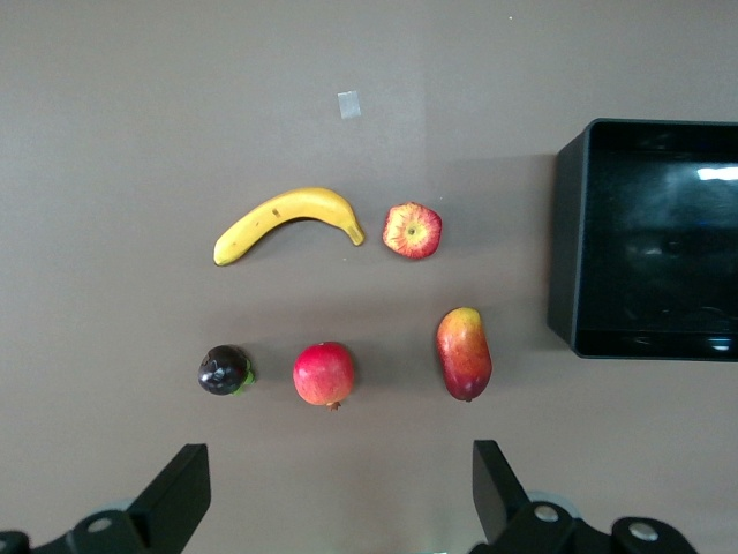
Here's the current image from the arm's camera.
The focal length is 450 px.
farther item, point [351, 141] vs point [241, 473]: point [241, 473]
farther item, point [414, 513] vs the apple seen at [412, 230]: point [414, 513]
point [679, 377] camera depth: 61.1 cm
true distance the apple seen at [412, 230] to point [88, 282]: 43.4 cm
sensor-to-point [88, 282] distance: 58.9 cm
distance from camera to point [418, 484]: 64.6 cm
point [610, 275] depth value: 58.1 cm
